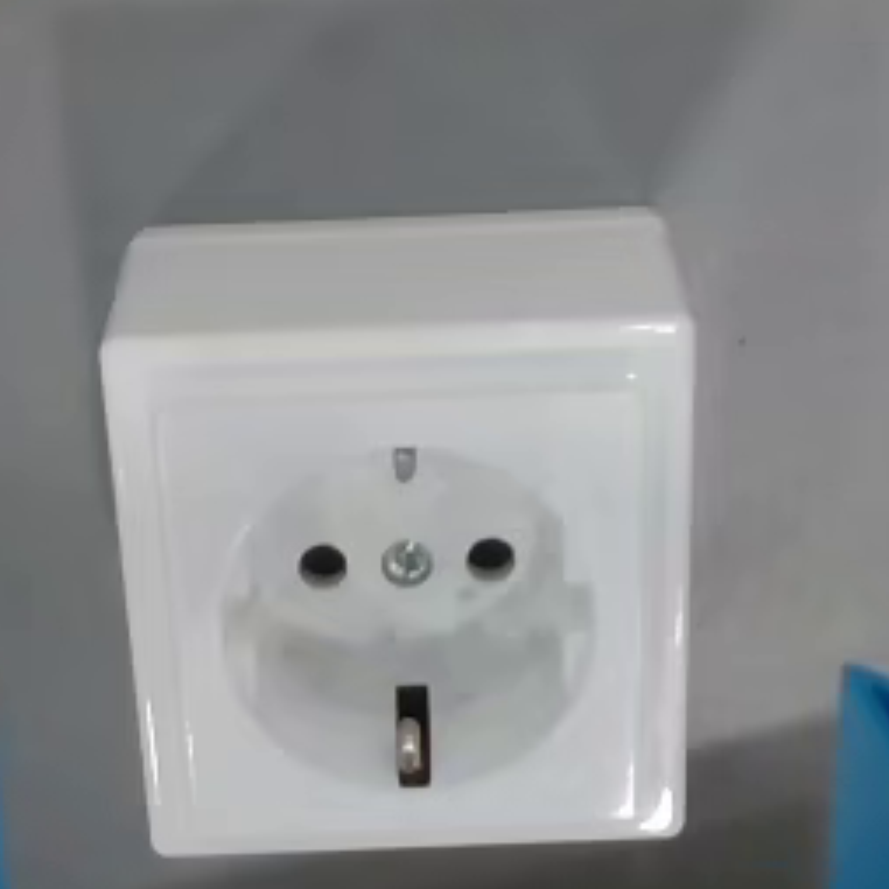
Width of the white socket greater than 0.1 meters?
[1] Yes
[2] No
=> [2]
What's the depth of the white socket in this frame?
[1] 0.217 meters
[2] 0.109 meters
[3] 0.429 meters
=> [1]
